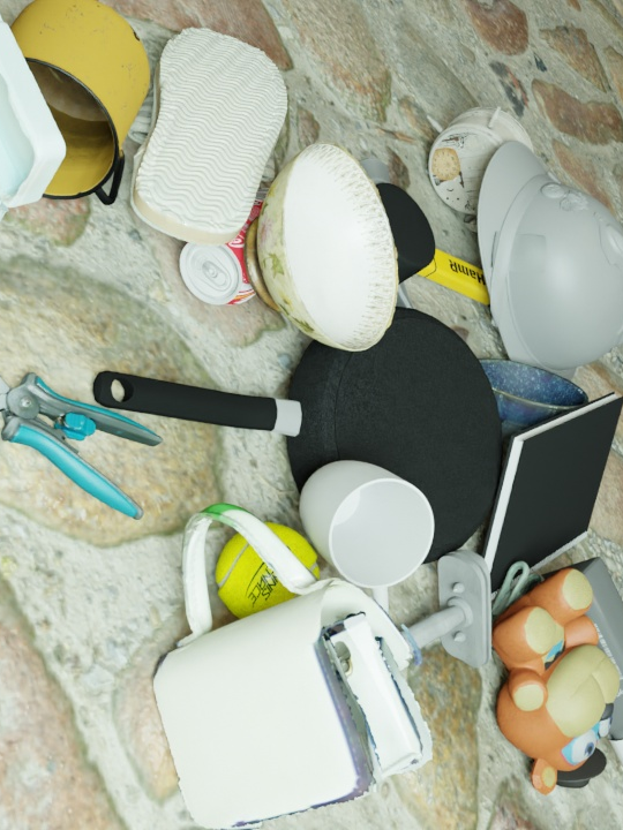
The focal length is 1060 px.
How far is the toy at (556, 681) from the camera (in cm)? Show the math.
Edge pixels: (523, 595), (585, 783)
Physical span: about 15.4 cm
Span in pixels = sqrt((585 - 523)^2 + (783 - 595)^2) = 198 px
Distance from the camera = focal length * physical span / span in pixels = 1060 * 15.4 / 198 = 82.4 cm
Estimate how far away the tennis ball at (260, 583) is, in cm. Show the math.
Edge pixels: (217, 592), (317, 553)
Physical span: about 6.8 cm
Span in pixels = sqrt((317 - 217)^2 + (592 - 553)^2) = 107 px
Distance from the camera = focal length * physical span / span in pixels = 1060 * 6.8 / 107 = 67.4 cm
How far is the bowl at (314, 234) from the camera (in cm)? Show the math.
Edge pixels: (327, 144), (327, 346)
Physical span: about 14.2 cm
Span in pixels = 346 - 144 = 202 px
Distance from the camera = focal length * physical span / span in pixels = 1060 * 14.2 / 202 = 74.5 cm
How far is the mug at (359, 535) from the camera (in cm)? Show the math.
Edge pixels: (308, 478), (424, 562)
Physical span: about 9.5 cm
Span in pixels = sqrt((424 - 308)^2 + (562 - 478)^2) = 143 px
Distance from the camera = focal length * physical span / span in pixels = 1060 * 9.5 / 143 = 70.4 cm
